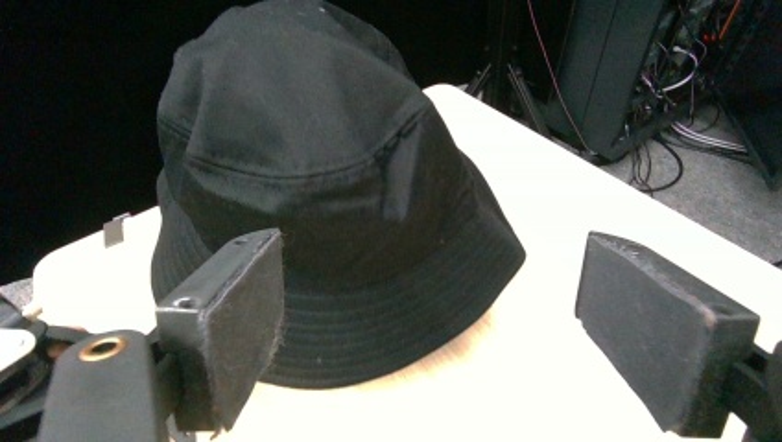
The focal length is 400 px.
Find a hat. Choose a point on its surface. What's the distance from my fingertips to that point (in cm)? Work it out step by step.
Where the fingertips would meet: pixel (422, 244), depth ≈ 11.2 cm
Hat: pixel (308, 148), depth ≈ 19.1 cm
Ahead = object depth − fingertip depth = 19.1 − 11.2 = 7.9 cm
Right of the fingertips ≈ -4.8 cm
Down from the fingertips ≈ -4.1 cm
Distance = √(ahead² + right² + down²) = √(7.9² + (-4.8)² + (-4.1)²) = 10.1 cm
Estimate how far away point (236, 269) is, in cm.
7.4
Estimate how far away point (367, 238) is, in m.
0.215
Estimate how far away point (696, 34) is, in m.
1.309
